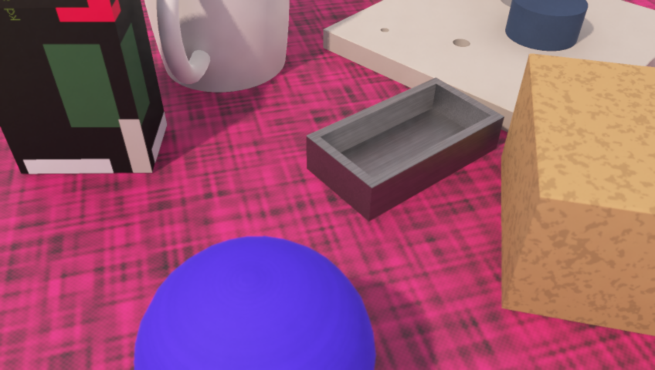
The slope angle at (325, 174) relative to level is 90°.
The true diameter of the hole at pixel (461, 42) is 10 millimetres.
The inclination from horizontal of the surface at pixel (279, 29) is 86°.
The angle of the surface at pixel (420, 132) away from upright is 90°.
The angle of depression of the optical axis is 41°.
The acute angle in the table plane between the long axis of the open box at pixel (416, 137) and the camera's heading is 51°.
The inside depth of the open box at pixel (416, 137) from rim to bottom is 15 millimetres.
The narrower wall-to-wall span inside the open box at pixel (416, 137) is 36 millimetres.
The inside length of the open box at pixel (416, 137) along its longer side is 76 millimetres.
